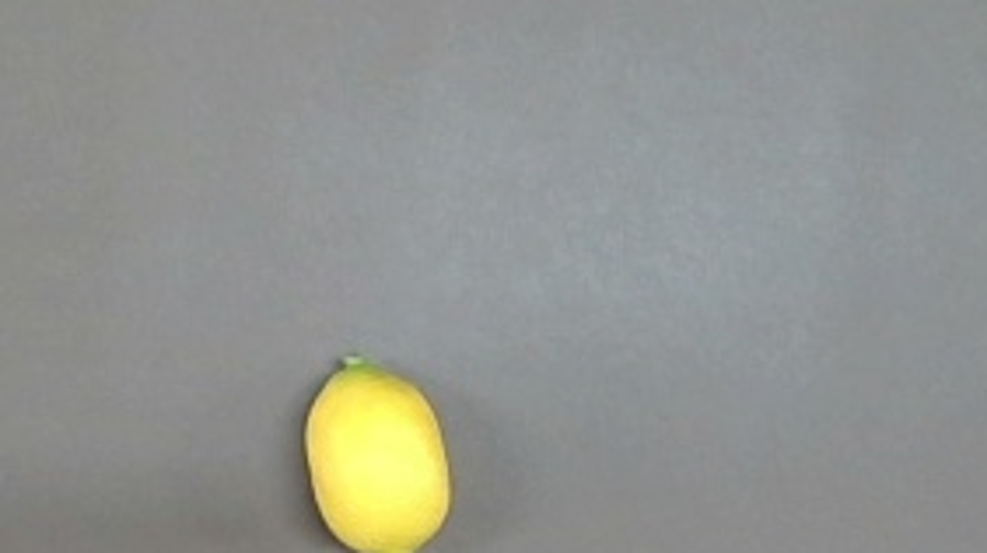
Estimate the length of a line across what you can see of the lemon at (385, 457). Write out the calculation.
Actual size ≈ 5.8 cm
Endpoints: (313, 470), (444, 448)
Apparent size = sqrt((444 - 313)^2 + (470 - 448)^2) = 133 px
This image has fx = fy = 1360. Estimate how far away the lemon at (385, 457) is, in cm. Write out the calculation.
Distance from the camera = focal length * actual size / apparent size = 1360 * 5.8 / 133 = 59.3 cm
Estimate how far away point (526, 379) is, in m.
0.635
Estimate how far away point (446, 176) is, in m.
0.623
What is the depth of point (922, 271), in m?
0.635
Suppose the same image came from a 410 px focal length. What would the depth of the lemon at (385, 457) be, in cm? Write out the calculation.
Distance from the camera = focal length * actual size / apparent size = 410 * 5.8 / 133 = 17.9 cm
